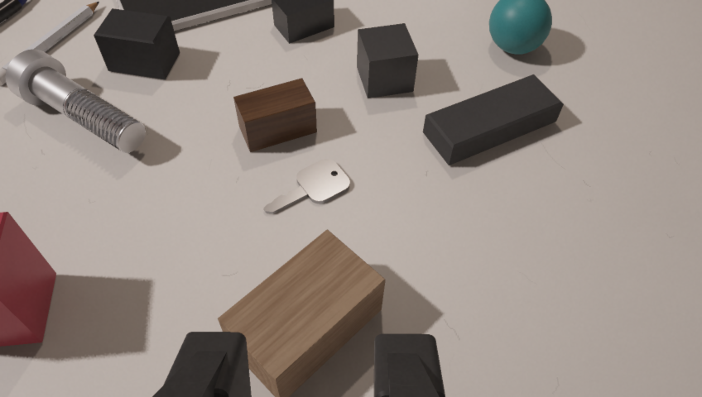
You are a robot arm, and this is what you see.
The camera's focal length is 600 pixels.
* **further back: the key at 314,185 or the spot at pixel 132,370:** key at 314,185
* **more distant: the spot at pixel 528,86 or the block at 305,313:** spot at pixel 528,86
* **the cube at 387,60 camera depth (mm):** 353
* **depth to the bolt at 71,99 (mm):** 337
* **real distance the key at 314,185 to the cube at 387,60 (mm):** 88
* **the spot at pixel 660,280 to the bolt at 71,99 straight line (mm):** 331
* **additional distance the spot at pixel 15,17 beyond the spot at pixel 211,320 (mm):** 130
